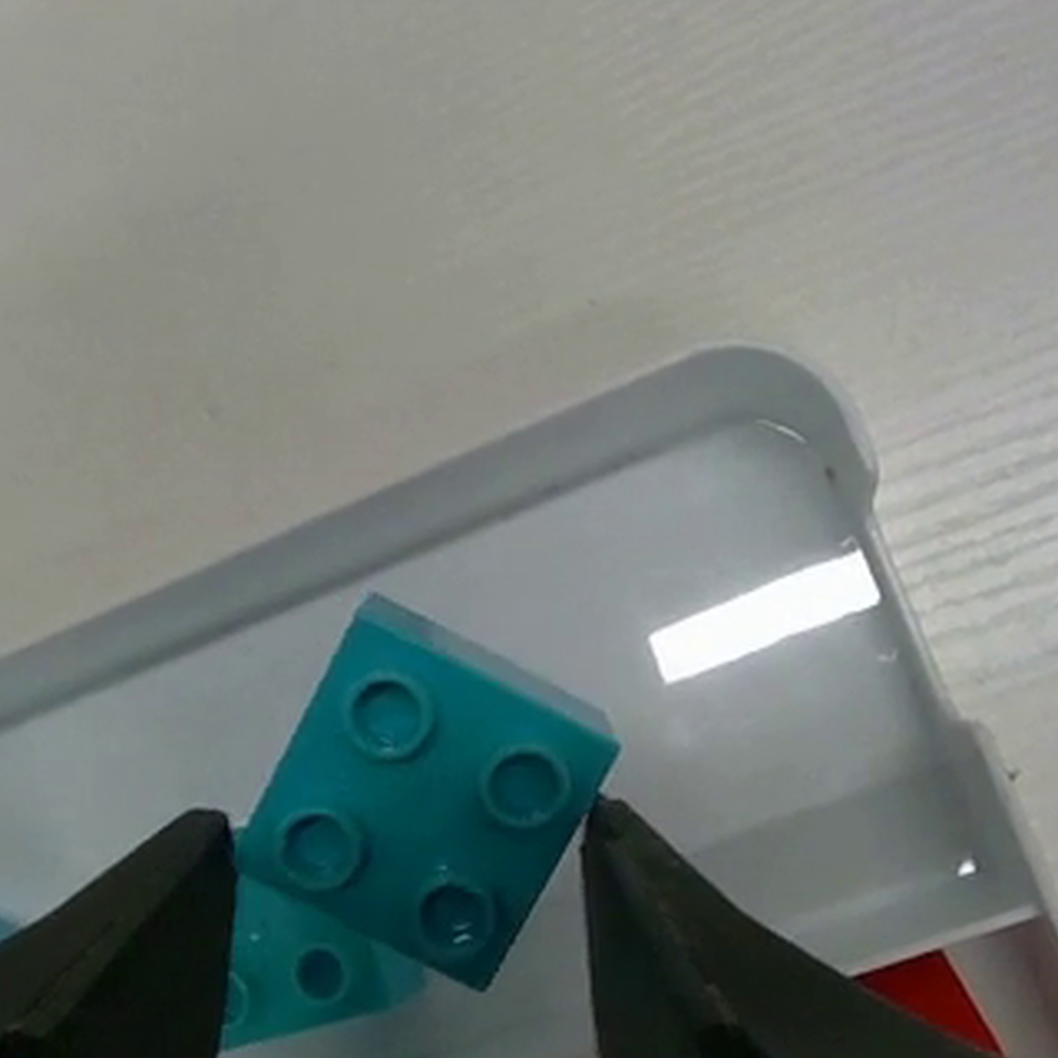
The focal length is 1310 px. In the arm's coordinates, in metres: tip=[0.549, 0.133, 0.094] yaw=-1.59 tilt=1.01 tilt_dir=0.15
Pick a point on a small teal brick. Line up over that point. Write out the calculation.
Small teal brick: at (434, 785)
Where the gripper would land: (407, 833)
Error right in the image ≈ 0.004 m
Error up in the image ≈ 0.005 m
Image right, in the arm's axes = (cos(yaw), sin(yaw)) = (cos(-1.59), sin(-1.59)) = (-0.019, -1.000)
Image up, in the arm's axes = (-sin(yaw), cos(yaw)) = (1.000, -0.019)
Move = error right × image right + error up × image up = 0.004 × (-0.019, -1.000) + 0.005 × (1.000, -0.019) = (0.005, -0.004) m
New position = tip + move = (0.549, 0.133) + (0.005, -0.004) = (0.554, 0.129) m
Distance to move = √(0.005² + (-0.004)²) = 0.006 m
Lined up before moving (within 0.02 m)? 0.006 < 0.02, so yes
